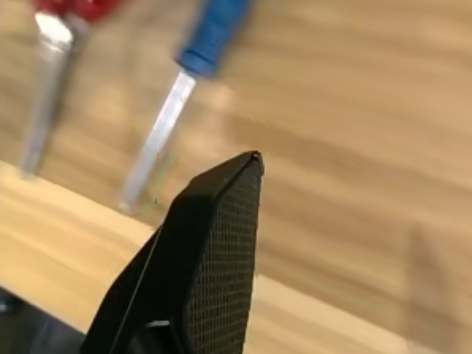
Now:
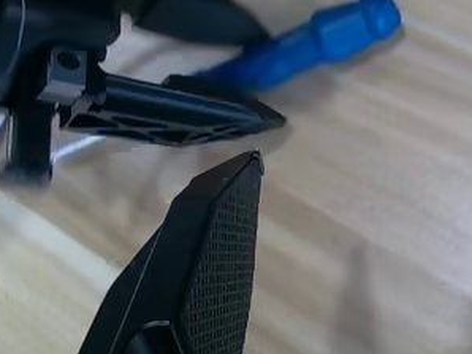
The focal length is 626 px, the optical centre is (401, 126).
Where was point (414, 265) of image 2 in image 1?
[413, 171]
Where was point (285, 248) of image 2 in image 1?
[293, 179]
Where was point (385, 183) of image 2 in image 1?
[374, 102]
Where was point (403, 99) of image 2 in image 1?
[376, 22]
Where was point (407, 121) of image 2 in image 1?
[384, 41]
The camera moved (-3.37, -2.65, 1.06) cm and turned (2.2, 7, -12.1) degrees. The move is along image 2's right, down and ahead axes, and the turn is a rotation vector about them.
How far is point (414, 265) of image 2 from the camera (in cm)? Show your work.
Match in image 1: (413, 171)
Lens distortion: small
Without the rotation = (413, 171) rotated by (-2.2, -7, 12.1) degrees = (324, 189)
Parallax in x = 324 - 414 = -90 px
Pixels from centre = 324 - 401 = -77 px
Depth = (focal length * move right - pixels from centre * move ahead) / parallax = (626 * (-3.37) - (-77) * 1.06) / (-90) = (-2109.62 - (-81.62)) / (-90) = -2028 / (-90) = 22.5 cm
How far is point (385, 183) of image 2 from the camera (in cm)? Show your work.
Match in image 1: (374, 102)
Lens distortion: small
Without the rotation = (374, 102) rotated by (-2.2, -7, 12.1) degrees = (300, 112)
Parallax in x = 300 - 385 = -85 px
Pixels from centre = 300 - 401 = -101 px
Depth = (focal length * move right - pixels from centre * move ahead) / parallax = (626 * (-3.37) - (-101) * 1.06) / (-85) = (-2109.62 - (-107.06)) / (-85) = -2002.56 / (-85) = 23.6 cm
